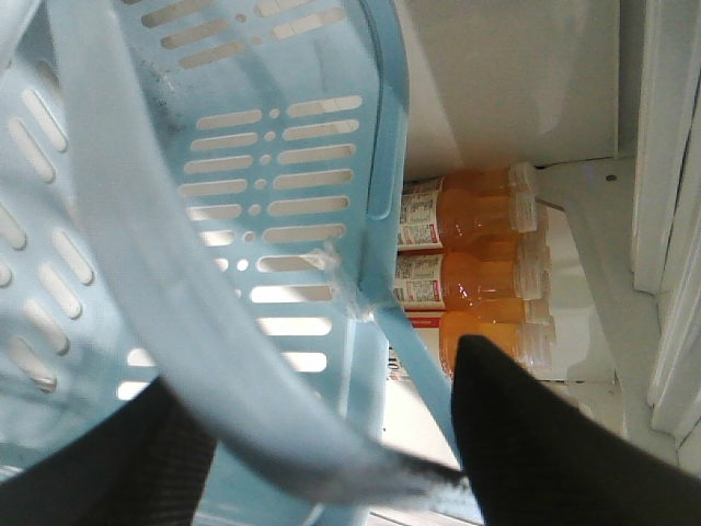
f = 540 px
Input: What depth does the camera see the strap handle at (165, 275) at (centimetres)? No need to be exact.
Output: 8 centimetres
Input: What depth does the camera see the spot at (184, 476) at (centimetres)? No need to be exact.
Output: 9 centimetres
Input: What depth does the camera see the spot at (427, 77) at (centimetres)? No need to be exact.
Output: 51 centimetres
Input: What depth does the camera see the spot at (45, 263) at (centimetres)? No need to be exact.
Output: 27 centimetres
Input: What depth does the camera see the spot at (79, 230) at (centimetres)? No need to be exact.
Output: 30 centimetres
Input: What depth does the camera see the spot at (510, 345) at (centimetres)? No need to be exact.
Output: 50 centimetres
